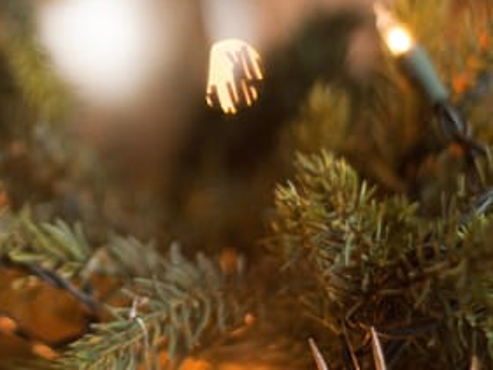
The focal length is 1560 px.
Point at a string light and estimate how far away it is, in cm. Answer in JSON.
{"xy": [409, 55], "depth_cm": 48.3}
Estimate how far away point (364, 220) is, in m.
0.434
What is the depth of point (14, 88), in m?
0.626
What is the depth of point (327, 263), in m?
0.432
